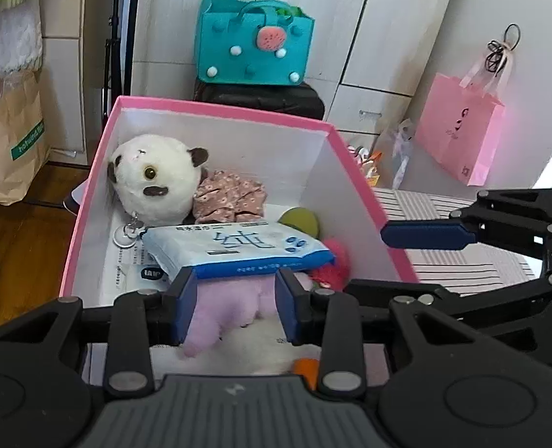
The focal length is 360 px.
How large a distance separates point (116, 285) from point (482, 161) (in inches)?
39.76

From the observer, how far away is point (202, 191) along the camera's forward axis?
298 millimetres

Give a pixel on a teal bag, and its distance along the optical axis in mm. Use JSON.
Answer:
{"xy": [255, 42], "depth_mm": 818}

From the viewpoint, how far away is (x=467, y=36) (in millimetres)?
996

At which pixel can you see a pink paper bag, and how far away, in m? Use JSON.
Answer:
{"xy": [460, 134], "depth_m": 0.979}

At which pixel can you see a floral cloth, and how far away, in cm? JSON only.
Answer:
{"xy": [231, 198], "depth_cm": 30.9}

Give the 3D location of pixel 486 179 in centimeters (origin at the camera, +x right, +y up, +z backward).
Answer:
(64.0, 11.7, -96.1)

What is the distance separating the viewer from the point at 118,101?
0.893 feet

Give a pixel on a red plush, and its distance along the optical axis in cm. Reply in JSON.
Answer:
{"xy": [333, 266], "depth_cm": 28.4}

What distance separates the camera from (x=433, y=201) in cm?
50.8

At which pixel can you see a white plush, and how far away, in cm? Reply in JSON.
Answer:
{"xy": [153, 183], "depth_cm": 26.4}

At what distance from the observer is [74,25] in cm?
87.1

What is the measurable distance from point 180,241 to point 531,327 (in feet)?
0.67

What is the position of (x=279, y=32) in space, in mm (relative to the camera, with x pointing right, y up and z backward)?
(17, 456, -791)

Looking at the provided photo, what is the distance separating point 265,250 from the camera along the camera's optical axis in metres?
0.24

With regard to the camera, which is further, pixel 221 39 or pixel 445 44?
pixel 445 44

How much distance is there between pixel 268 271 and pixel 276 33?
28.94 inches

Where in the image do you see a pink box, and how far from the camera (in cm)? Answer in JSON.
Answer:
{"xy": [221, 112], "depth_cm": 30.8}

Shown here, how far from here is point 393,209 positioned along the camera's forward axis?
46.2cm

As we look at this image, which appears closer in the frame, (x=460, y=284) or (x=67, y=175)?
(x=460, y=284)

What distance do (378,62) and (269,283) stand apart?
1134 mm

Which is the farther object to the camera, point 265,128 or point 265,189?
point 265,189

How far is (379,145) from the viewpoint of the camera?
137.1cm
